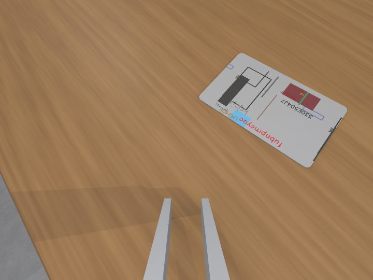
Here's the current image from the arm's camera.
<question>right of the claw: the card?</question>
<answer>Yep.</answer>
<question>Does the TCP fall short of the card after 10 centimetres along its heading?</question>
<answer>Nope.</answer>
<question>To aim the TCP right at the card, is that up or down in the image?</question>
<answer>Up.</answer>
